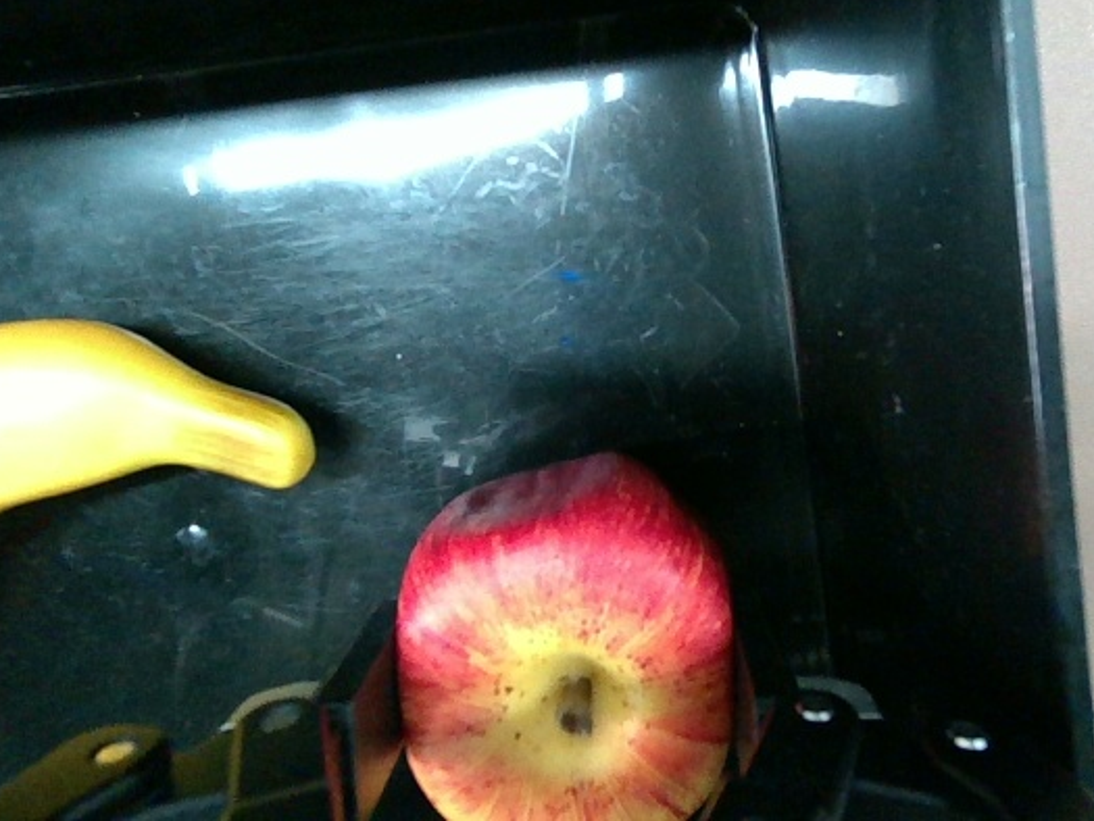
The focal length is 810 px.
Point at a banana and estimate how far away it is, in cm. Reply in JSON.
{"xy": [63, 405], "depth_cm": 15.8}
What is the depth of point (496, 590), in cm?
13.2
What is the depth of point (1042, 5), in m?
0.190
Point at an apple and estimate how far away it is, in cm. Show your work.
Position in the image: (563, 624)
Opposite edges: (396, 637), (732, 637)
Span in pixels = 732 - 396 = 336 px
Actual span ~ 5.7 cm
Depth = focal length * actual span / span in pixels = 810 * 5.7 / 336 = 13.7 cm
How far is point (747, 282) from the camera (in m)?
0.192
